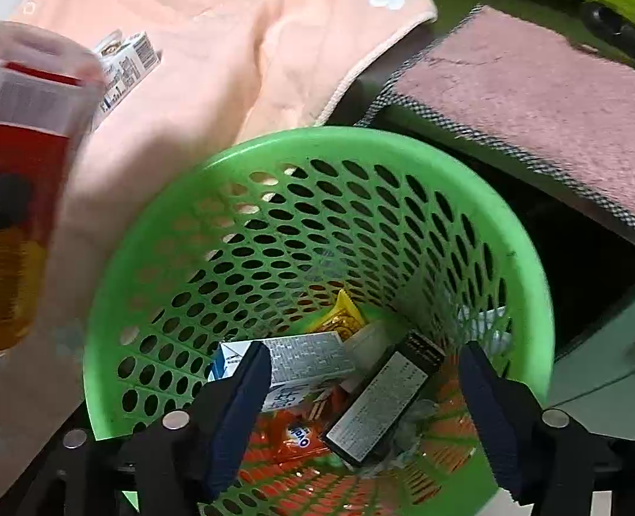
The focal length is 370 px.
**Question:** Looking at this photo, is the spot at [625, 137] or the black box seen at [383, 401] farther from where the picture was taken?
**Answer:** The black box seen at [383, 401].

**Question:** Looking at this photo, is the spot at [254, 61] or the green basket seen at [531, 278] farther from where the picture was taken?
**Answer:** The spot at [254, 61].

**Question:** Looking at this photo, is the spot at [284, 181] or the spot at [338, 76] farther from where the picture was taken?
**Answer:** The spot at [284, 181].

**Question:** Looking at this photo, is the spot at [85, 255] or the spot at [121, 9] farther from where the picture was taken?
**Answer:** The spot at [121, 9].

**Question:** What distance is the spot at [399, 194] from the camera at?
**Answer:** 0.247 m.

